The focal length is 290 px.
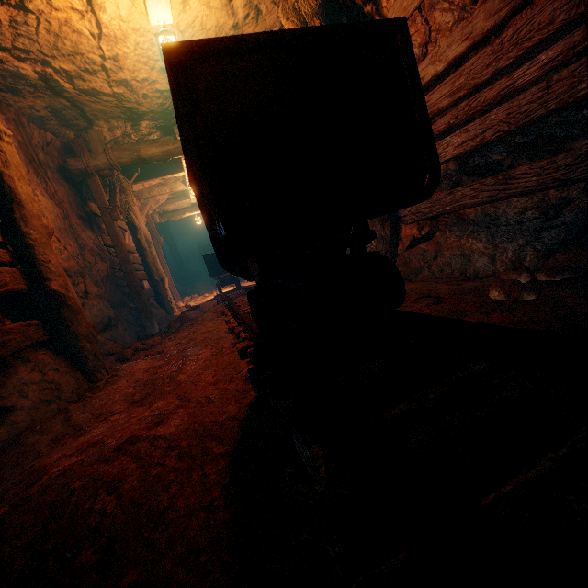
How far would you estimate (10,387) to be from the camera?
2.59 metres

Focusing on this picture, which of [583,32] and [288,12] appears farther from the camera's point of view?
[288,12]

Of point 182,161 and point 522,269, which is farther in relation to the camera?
point 182,161

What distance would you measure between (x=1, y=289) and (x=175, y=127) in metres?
5.19

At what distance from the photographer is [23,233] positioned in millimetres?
2967

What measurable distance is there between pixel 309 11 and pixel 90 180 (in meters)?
5.49

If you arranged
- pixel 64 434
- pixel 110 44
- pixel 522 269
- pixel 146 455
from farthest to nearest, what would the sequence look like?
pixel 110 44, pixel 522 269, pixel 64 434, pixel 146 455

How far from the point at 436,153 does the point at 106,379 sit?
383 cm

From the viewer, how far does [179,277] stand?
1900cm

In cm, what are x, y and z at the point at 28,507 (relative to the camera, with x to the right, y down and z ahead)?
(-129, 104, 143)

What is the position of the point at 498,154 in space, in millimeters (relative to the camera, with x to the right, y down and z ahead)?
(2143, -1459, 3082)

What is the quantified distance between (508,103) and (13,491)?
4.40m

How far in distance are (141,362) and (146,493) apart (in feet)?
9.21

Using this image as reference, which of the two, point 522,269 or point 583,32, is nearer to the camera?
point 583,32

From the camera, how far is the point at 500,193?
2.73 meters

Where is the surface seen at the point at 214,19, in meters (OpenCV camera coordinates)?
(-1.19, -4.11, 4.41)

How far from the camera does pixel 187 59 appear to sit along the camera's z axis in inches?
40.8

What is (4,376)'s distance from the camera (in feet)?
8.49

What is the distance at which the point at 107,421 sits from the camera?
2.62 meters

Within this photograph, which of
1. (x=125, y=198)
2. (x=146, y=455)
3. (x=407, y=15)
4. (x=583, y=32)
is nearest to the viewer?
(x=146, y=455)

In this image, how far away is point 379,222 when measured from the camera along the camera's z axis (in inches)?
163

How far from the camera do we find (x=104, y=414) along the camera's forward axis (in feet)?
9.20

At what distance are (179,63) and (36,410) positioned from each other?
10.3 ft
